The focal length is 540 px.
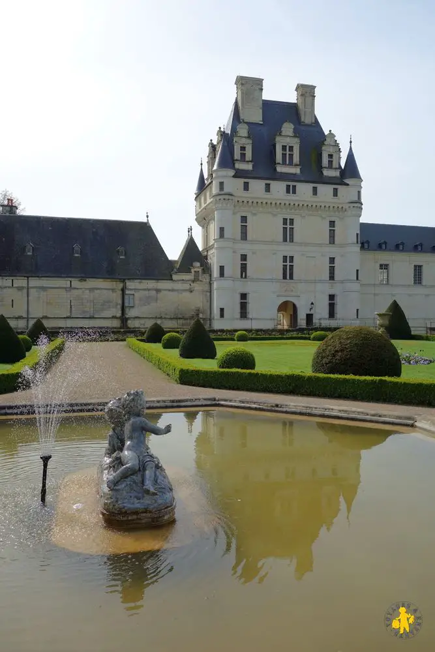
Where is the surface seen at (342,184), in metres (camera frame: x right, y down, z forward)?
(10.97, -12.43, 46.97)

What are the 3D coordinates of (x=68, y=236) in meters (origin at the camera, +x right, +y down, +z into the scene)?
(-12.43, -7.46, 44.62)

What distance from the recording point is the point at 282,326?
49.5 m

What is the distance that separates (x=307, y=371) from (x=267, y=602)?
1466 centimetres

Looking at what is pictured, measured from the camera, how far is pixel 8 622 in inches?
178

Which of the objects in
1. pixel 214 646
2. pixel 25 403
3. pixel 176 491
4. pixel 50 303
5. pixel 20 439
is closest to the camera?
pixel 214 646

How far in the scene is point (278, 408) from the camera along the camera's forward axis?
13648 mm

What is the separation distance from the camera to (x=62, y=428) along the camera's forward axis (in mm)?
11500

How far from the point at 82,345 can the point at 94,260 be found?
38.8 ft

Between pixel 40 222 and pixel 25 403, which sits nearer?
pixel 25 403

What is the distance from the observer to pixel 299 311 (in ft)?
152

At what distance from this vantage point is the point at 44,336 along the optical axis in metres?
32.4

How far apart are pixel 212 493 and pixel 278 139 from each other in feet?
140

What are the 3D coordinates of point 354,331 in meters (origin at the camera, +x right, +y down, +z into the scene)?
(4.23, 0.17, 16.58)

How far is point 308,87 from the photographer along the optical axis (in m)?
48.7

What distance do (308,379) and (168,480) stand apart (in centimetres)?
922

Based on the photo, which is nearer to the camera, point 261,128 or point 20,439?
point 20,439

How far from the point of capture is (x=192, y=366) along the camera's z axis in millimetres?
18078

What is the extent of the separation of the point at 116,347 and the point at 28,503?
2635 centimetres

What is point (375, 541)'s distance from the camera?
5.98m

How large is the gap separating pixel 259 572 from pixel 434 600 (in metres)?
1.62

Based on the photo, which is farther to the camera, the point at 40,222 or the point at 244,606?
the point at 40,222

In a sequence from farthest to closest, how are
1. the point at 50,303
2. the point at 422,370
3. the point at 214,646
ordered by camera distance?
1. the point at 50,303
2. the point at 422,370
3. the point at 214,646
